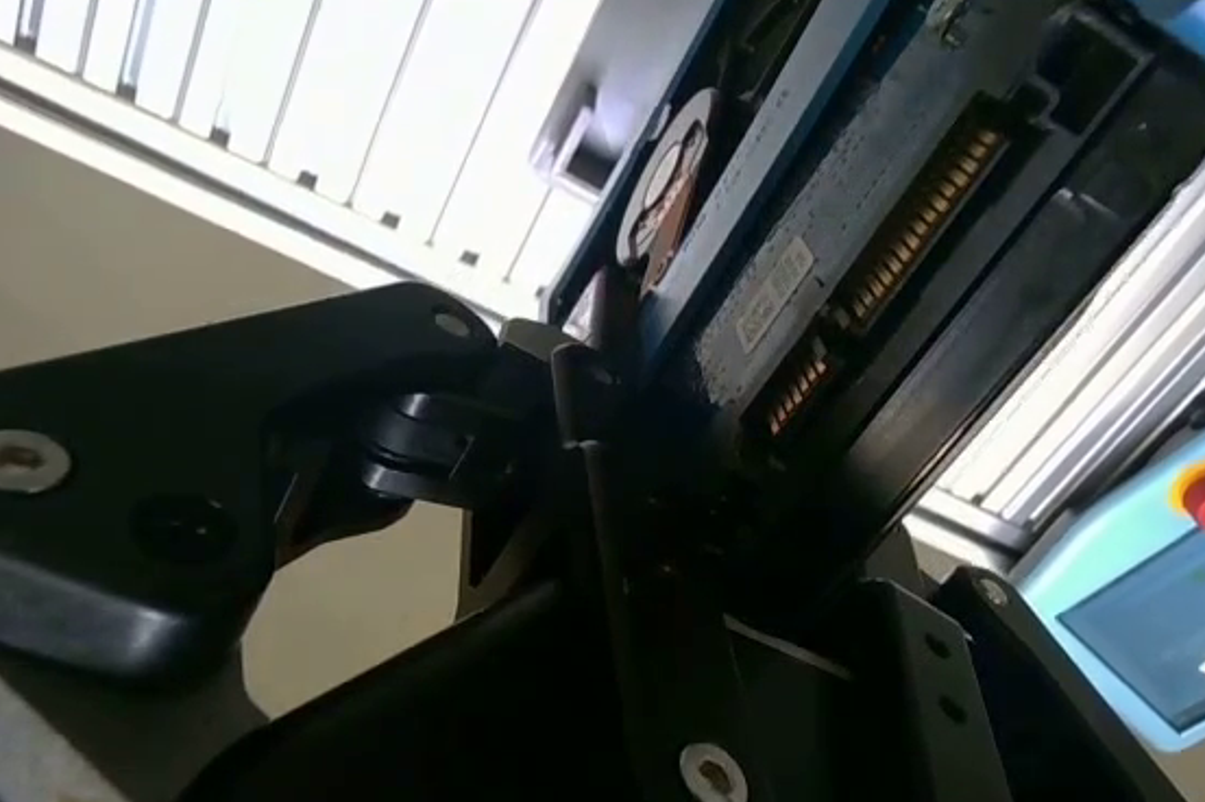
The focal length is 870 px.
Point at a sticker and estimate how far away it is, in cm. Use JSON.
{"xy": [796, 260], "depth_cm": 11.2}
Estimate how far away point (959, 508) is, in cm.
49.6
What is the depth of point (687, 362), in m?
0.128
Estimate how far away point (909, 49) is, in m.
0.105
